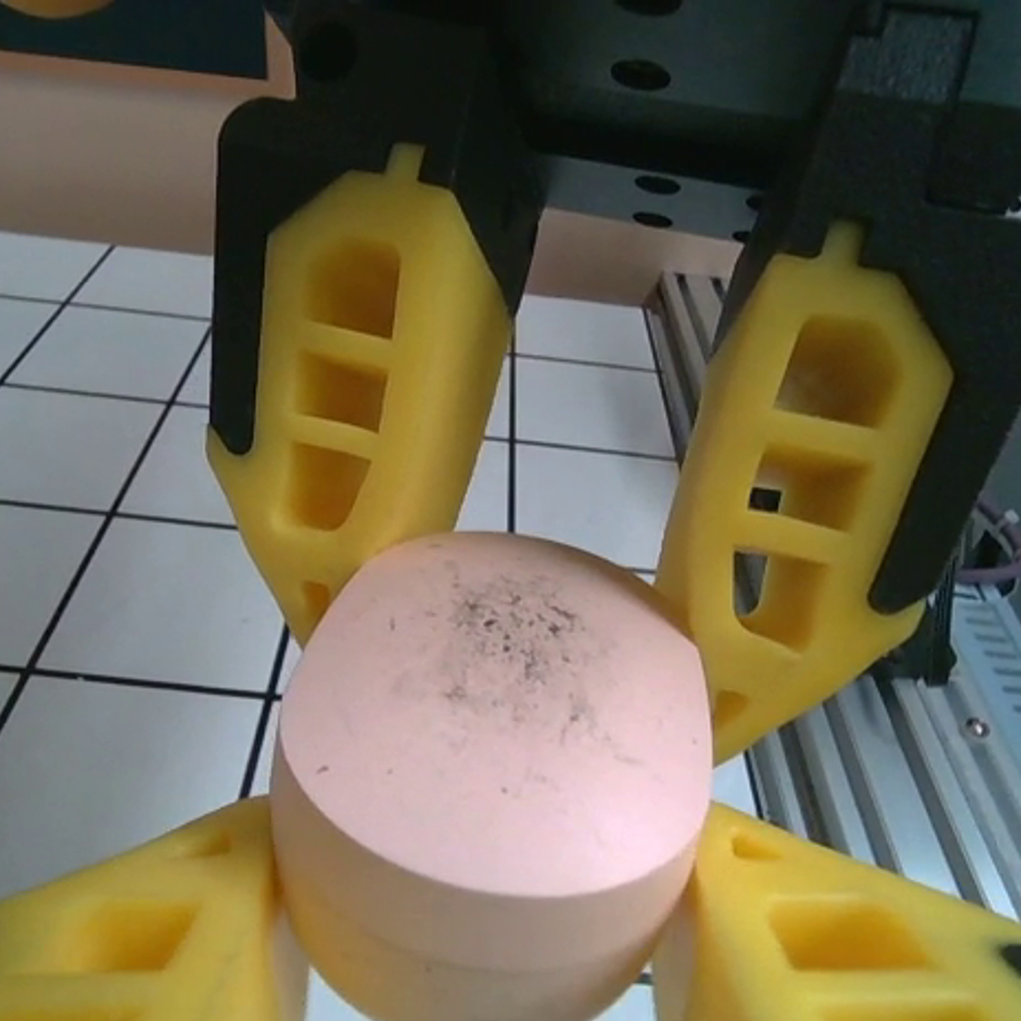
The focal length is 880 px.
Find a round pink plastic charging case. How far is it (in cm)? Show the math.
Location: (495, 766)
Edge pixels: (274, 760), (701, 824)
Apparent size = sqrt((701 - 274)**2 + (824 - 760)**2) = 432 px
Actual size ~ 3.6 cm
Distance from the camera = focal length * actual size / apparent size = 880 * 3.6 / 432 = 7.3 cm
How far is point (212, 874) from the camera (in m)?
0.073
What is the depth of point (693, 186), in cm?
11.5
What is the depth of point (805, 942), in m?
0.069
